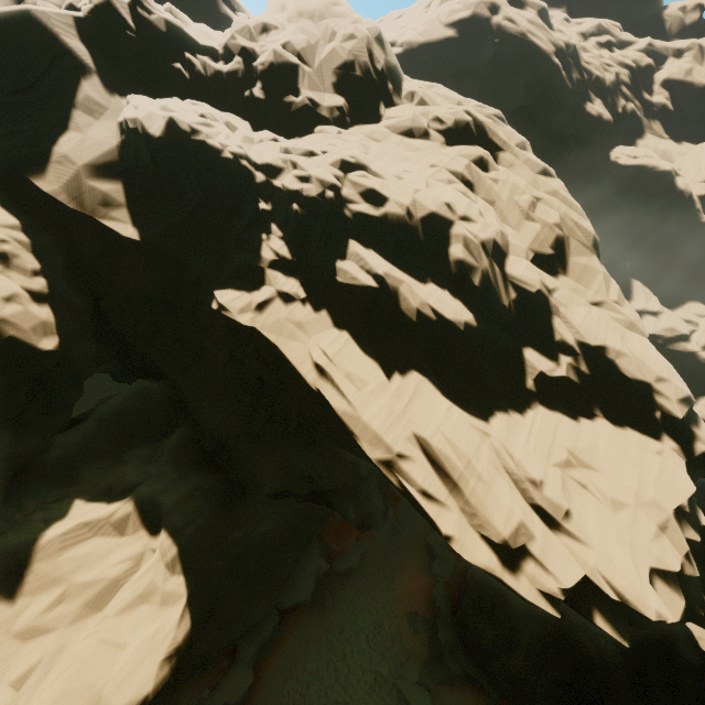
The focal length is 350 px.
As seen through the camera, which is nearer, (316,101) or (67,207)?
(67,207)

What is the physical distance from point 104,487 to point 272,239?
1161cm

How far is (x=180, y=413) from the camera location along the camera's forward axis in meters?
16.4

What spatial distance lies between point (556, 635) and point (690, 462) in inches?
526

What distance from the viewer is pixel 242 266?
1484cm

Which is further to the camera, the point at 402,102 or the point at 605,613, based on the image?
the point at 402,102

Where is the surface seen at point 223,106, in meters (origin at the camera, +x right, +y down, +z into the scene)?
(-6.95, -13.23, 18.94)

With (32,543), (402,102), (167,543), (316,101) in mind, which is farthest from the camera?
(402,102)

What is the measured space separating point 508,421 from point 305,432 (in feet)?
26.2

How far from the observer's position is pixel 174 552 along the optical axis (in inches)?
508

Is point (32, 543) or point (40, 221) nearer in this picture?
point (32, 543)

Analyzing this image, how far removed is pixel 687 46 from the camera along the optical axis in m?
59.1

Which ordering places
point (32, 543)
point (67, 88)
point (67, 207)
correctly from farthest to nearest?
point (67, 88) → point (67, 207) → point (32, 543)

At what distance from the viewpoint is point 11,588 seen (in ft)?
33.4

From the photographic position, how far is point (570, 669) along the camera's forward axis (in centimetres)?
1920

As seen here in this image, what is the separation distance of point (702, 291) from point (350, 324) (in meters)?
58.5

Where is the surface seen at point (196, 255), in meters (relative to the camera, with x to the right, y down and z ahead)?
(-6.66, -4.17, 15.07)

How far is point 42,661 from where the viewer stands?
983 cm

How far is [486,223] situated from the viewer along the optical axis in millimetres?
14703

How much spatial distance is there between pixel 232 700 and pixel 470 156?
26.2 meters

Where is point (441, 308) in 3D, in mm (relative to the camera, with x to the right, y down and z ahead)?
(3176, -1558, 12625)

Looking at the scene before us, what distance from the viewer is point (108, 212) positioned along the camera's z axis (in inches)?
564

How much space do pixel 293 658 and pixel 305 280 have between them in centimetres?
1818
